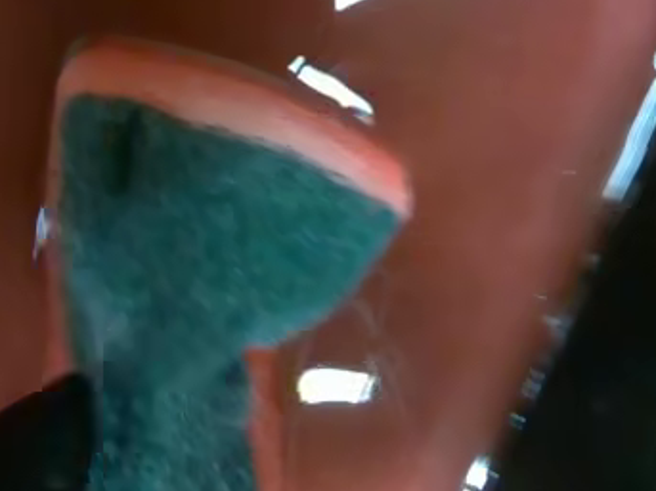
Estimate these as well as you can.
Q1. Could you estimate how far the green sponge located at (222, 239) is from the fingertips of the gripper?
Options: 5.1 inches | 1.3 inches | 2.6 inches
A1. 1.3 inches

